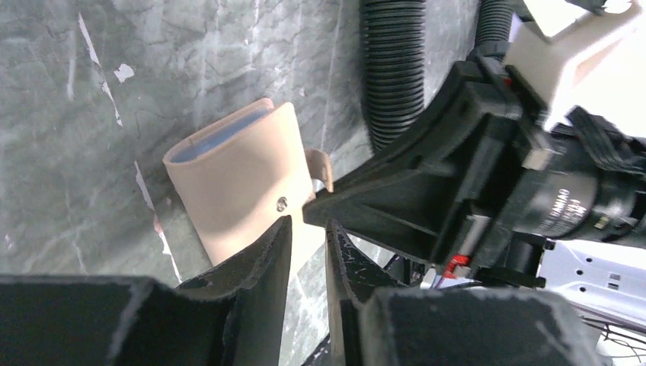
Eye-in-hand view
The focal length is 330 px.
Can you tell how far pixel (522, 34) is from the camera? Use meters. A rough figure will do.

0.14 metres.

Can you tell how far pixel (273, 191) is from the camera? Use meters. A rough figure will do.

0.18 metres.

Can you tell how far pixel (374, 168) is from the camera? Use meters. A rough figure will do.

0.18 metres.

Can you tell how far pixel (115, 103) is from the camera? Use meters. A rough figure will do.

0.13 metres.

